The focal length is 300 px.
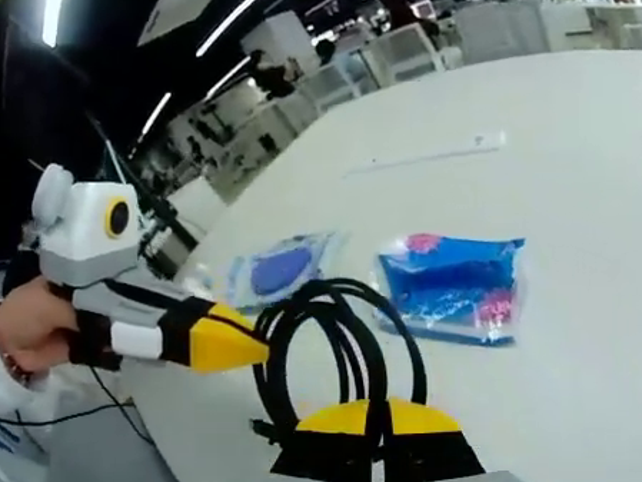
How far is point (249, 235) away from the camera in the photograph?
628 millimetres

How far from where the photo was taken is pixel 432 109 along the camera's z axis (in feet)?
1.988

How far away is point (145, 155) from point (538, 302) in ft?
19.450

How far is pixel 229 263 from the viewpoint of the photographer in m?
0.584

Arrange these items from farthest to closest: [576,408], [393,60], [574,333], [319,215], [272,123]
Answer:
[272,123] > [393,60] > [319,215] > [574,333] > [576,408]

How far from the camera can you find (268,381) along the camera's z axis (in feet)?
0.592

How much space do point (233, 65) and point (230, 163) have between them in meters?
1.954

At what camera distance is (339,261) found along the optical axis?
0.380 m

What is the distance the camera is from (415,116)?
0.622 meters

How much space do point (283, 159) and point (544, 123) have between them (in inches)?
29.89

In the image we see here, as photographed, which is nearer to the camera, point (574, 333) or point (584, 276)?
point (574, 333)

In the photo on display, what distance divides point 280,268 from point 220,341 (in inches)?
10.42

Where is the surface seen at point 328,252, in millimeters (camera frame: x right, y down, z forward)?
(9, 14, 366)

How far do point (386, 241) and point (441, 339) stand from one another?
156mm

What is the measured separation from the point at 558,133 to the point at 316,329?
1.385 feet

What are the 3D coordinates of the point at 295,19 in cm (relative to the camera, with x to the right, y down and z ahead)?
(-65.2, -404.8, 443.4)

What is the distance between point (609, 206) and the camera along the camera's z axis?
19.4 centimetres

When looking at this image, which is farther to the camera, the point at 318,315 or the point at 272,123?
the point at 272,123

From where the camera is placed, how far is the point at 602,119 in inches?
10.86

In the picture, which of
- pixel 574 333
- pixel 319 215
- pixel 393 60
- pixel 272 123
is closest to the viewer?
pixel 574 333

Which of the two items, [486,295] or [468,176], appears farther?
[468,176]

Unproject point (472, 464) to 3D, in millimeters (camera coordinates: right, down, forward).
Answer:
(35, 55, 52)

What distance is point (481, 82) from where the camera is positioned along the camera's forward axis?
604mm
